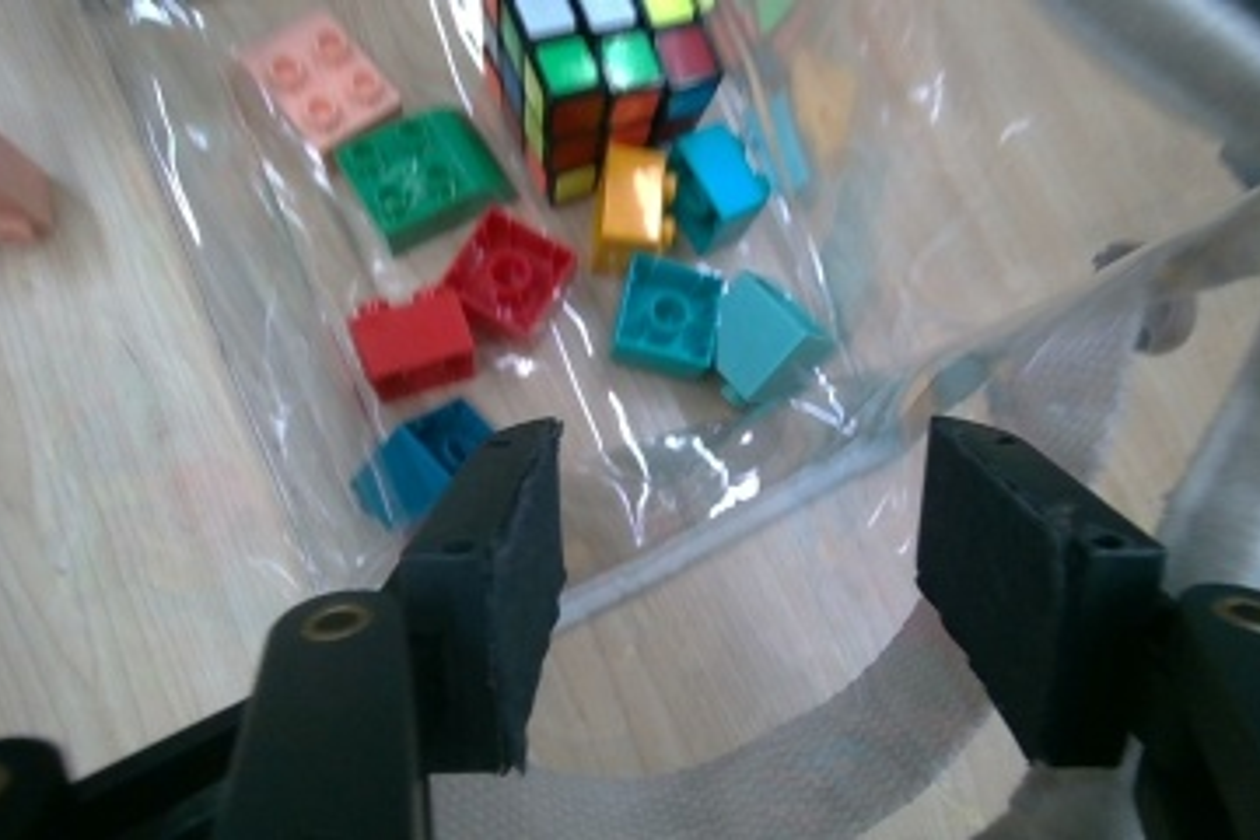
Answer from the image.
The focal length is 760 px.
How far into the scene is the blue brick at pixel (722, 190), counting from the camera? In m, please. about 0.247 metres
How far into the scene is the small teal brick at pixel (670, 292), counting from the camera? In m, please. about 0.247 metres
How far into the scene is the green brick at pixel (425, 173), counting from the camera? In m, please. about 0.234 metres
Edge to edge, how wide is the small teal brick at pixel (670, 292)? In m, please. about 0.032 metres
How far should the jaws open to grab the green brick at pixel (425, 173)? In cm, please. about 4.3 centimetres
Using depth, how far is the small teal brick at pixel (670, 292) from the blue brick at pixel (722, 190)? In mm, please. about 37 millimetres
